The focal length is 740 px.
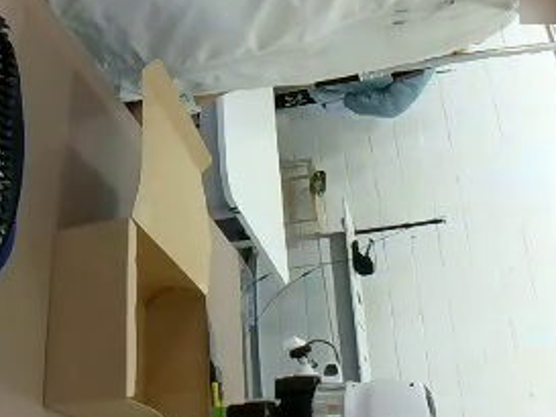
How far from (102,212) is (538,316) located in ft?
12.412

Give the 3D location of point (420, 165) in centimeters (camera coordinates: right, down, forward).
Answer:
(91.6, -28.2, 468.9)

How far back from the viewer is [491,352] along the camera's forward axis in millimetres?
4124

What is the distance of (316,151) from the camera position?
16.011 ft

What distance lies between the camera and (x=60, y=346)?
660 millimetres

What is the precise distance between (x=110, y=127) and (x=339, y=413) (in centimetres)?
53.3

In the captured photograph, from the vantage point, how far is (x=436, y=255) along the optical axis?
4429 millimetres

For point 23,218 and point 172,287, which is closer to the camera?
point 23,218

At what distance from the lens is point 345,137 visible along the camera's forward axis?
489.6 centimetres

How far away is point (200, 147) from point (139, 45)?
6.50 inches

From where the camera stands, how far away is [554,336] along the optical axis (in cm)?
407.5

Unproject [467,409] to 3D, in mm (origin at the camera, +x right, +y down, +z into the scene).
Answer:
(1094, 1131, 4014)

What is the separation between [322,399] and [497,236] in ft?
11.645

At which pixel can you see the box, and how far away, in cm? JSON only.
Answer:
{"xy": [96, 338], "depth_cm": 65.5}

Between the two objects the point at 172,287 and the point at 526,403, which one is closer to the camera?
the point at 172,287

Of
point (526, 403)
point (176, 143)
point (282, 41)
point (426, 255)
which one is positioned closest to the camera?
point (176, 143)

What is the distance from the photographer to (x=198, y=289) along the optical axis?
35.08 inches

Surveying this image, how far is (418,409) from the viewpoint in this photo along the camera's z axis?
1034 mm
